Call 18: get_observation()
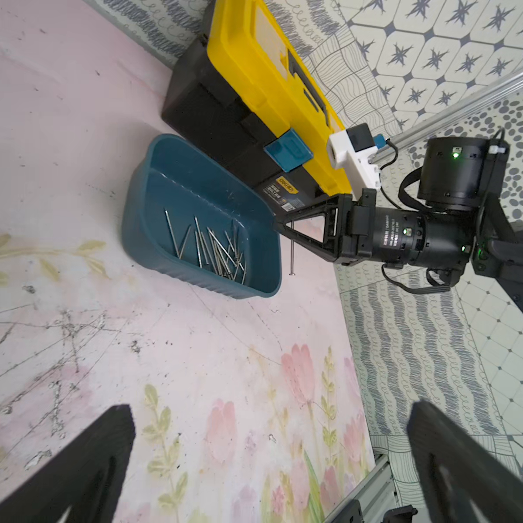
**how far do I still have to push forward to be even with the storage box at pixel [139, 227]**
about 219mm

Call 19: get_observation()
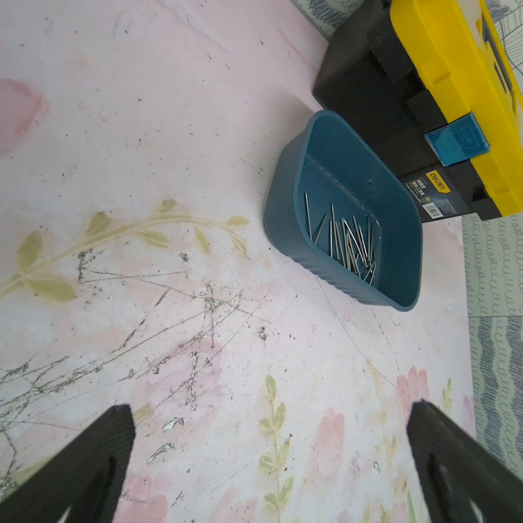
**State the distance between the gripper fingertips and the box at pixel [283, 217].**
about 210mm

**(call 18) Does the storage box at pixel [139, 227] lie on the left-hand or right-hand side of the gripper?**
left

